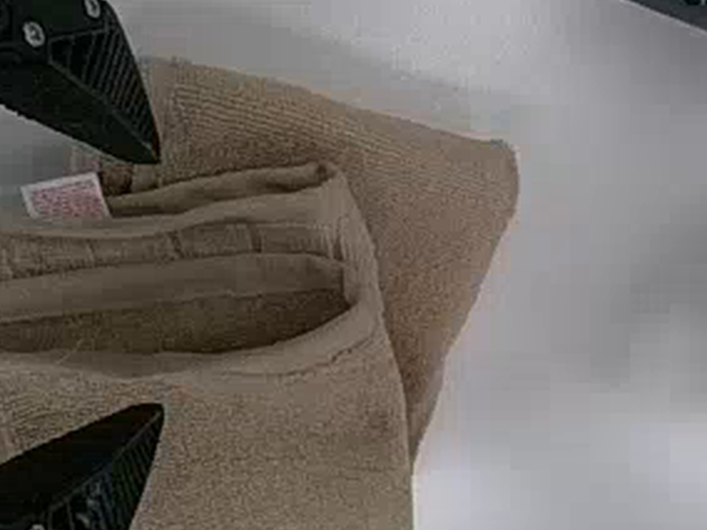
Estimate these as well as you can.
What distance is the folded layers from the camera at?
a. 221 mm b. 104 mm
Answer: a.
What does the small white tag measure lengthwise?
a. 27 mm b. 54 mm
Answer: a.
Planning a pinch grasp on the small white tag: how wide is it?
Answer: 14 mm
